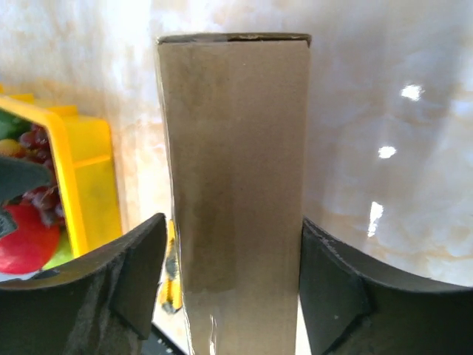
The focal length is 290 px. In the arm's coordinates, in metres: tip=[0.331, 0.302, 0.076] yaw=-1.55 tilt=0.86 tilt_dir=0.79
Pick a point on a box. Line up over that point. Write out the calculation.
Box: at (233, 88)
Where the gripper would land: (229, 219)
Gap right in the image ≈ 0.023 m
Gap up in the image ≈ 0.065 m
Image right, in the arm's axes = (cos(yaw), sin(yaw)) = (cos(-1.55), sin(-1.55)) = (0.021, -1.000)
Image up, in the arm's axes = (-sin(yaw), cos(yaw)) = (1.000, 0.021)
Move = gap right · image right + gap up · image up = 0.023 · (0.021, -1.000) + 0.065 · (1.000, 0.021) = (0.065, -0.022) m
New position = tip + move = (0.331, 0.302) + (0.065, -0.022) = (0.396, 0.280) m
Distance to move = √(0.065² + (-0.022)²) = 0.069 m
Lined up already (within 0.02 m)? 0.069 ≥ 0.02, so no
